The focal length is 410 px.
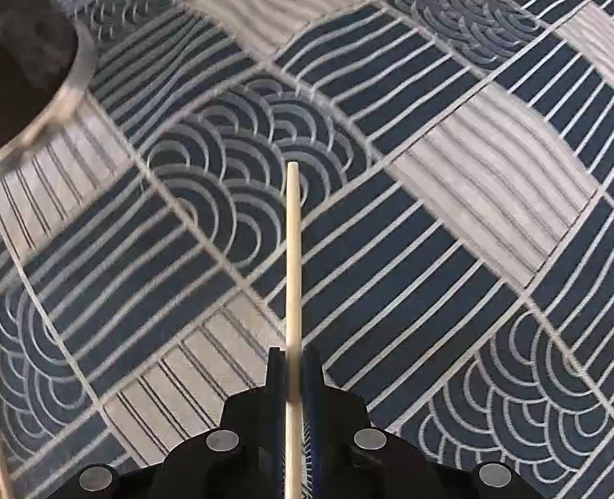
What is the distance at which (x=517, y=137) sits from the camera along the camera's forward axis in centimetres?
15.7

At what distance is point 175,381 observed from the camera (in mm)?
134

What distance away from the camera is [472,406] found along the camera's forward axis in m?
0.127

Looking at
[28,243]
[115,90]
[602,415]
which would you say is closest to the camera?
[602,415]

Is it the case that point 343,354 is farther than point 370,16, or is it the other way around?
point 370,16

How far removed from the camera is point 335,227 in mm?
148

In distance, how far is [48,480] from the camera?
4.79 inches

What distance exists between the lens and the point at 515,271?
14.0 cm

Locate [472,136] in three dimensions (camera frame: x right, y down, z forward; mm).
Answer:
(70, -48, 158)

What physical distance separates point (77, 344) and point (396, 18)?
0.687 ft

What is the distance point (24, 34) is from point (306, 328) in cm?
17.0

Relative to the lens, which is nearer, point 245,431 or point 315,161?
point 245,431

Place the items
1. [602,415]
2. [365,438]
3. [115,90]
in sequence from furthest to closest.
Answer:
1. [115,90]
2. [602,415]
3. [365,438]

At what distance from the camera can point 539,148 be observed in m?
0.155

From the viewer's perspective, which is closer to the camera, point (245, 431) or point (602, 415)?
point (245, 431)

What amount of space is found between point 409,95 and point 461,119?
2.5cm

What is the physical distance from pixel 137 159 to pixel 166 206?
0.029 meters

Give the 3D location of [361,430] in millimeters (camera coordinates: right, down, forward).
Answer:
(12, 39, 81)

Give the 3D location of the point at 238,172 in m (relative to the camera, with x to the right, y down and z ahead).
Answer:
(-0.027, -0.030, 0.157)

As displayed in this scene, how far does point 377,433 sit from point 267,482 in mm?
25

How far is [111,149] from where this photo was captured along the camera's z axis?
0.164 meters

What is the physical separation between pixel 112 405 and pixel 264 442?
0.275 feet

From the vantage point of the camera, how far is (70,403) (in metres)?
0.132
